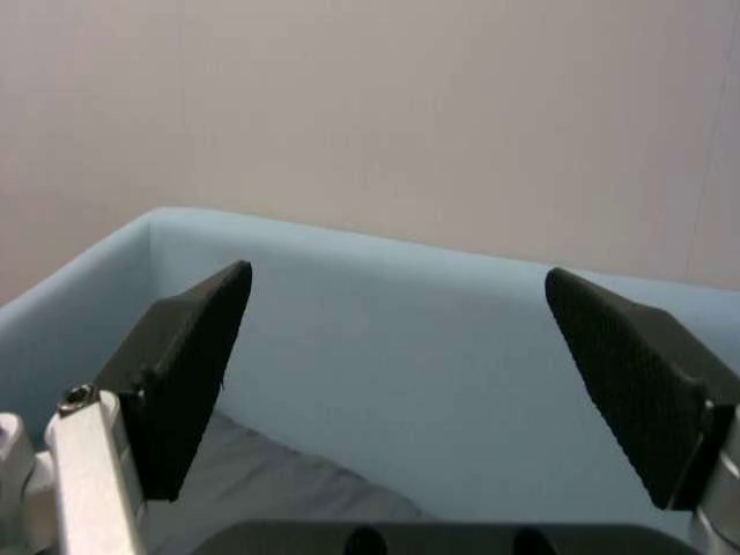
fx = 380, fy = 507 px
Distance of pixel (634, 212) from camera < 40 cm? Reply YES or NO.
NO.

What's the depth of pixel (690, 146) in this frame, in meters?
Maybe 0.562 m.

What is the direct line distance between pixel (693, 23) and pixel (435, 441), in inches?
About 25.6 in apart.

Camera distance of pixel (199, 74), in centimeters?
The camera is 92.7 cm from pixel (199, 74).

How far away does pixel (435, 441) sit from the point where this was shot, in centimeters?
It's roughly 73.0 cm from the lens.

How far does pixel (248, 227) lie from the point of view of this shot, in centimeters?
About 85.6 cm from the camera.

